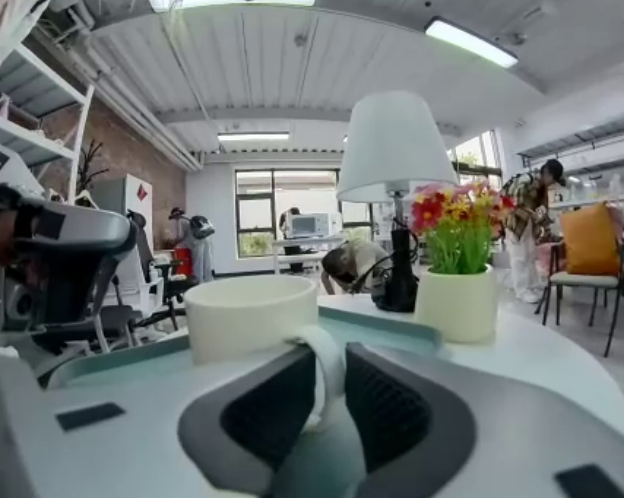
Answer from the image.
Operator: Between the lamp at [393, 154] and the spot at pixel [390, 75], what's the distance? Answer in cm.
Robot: 309.2 centimeters
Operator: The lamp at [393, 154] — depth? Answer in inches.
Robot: 10.9 inches
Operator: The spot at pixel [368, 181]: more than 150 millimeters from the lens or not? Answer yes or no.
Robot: yes
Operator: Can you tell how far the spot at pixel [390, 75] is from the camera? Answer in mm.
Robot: 2308 millimeters
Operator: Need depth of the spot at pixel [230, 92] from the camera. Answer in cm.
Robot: 260.2 centimeters
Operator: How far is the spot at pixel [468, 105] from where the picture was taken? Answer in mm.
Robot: 2751 millimeters
